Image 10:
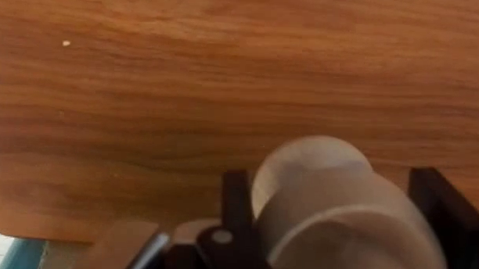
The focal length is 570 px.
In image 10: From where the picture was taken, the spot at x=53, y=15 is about two hundred thirty-four millimetres away.
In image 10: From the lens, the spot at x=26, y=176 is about two hundred fifty-six millimetres away.
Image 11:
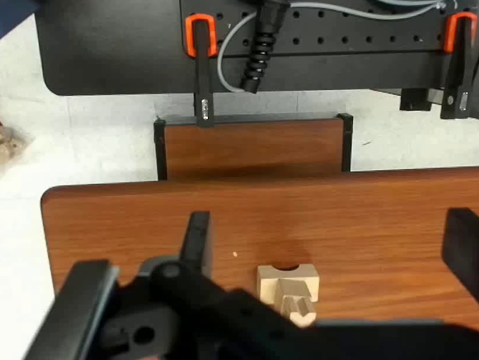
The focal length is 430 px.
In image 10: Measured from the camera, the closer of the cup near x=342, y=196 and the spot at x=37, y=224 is the cup near x=342, y=196.
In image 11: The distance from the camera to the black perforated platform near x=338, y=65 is four hundred fifty-four millimetres.
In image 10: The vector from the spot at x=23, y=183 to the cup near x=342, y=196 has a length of one hundred seventy-one millimetres.
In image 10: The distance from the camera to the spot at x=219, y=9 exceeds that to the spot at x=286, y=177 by sixty-nine millimetres.
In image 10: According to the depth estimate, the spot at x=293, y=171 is one hundred sixty-six millimetres from the camera.
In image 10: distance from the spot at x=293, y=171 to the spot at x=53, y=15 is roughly one hundred twenty-eight millimetres
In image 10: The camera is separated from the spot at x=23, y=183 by two hundred fifty-seven millimetres.
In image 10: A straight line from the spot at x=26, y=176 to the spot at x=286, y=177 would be one hundred forty millimetres long.
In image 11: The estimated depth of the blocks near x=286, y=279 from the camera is four hundred forty-two millimetres.
